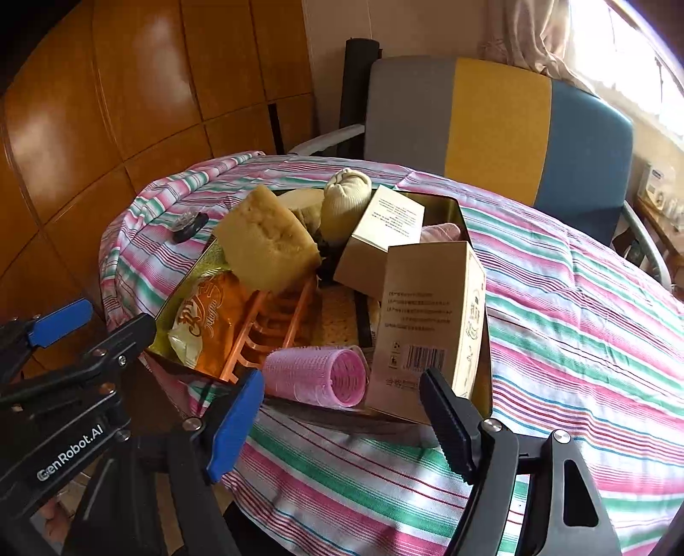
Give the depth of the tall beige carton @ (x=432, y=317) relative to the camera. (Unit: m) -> 0.124m.
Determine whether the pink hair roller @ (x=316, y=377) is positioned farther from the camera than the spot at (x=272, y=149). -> No.
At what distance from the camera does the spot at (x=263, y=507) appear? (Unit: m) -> 0.148m.
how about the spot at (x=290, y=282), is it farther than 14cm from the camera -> Yes.
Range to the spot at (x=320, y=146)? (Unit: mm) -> 804mm.
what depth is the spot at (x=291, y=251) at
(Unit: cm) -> 17.8cm.
